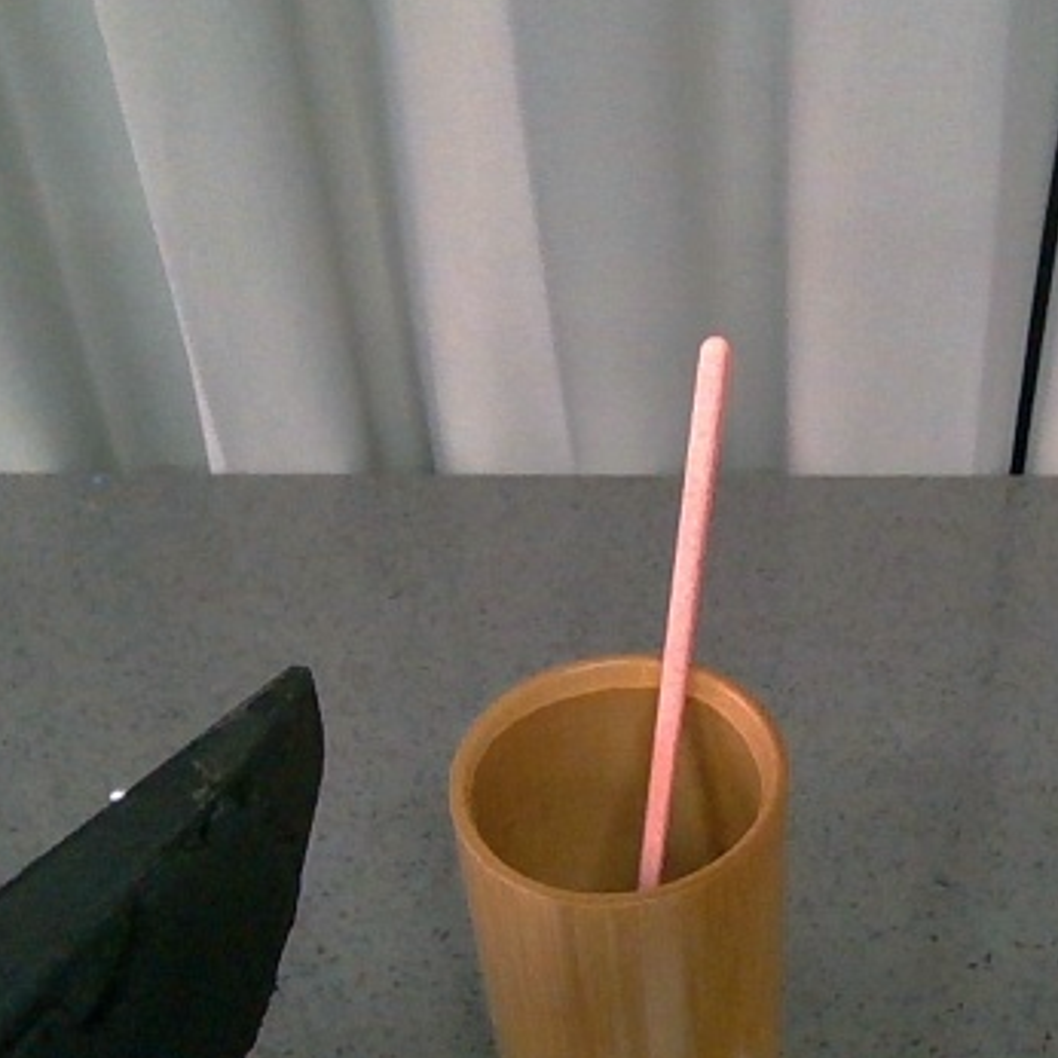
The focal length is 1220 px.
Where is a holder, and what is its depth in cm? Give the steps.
Position in the image: (622, 967)
Endpoints: (469, 903), (781, 903)
Size in the image = 781 - 469 = 312 px
Physical size ≈ 7.5 cm
Depth = focal length × physical size / size in the image = 1220 × 7.5 / 312 = 29.3 cm
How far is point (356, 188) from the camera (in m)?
0.625
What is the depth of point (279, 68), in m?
0.568
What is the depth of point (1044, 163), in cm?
58.9
